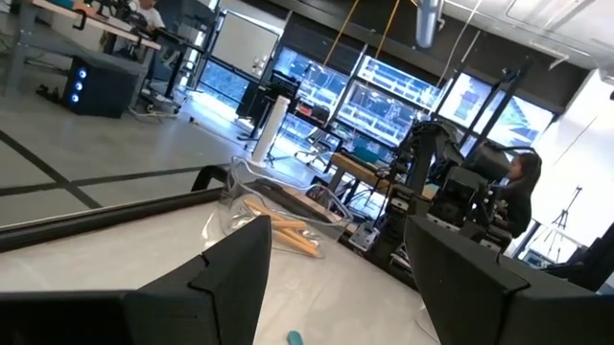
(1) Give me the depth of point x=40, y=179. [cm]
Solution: 175.7 cm
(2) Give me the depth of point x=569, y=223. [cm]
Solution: 346.9 cm
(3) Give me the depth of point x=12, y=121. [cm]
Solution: 219.0 cm
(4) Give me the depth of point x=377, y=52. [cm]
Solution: 432.1 cm
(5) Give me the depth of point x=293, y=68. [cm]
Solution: 465.5 cm
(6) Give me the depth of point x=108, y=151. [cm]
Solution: 242.0 cm
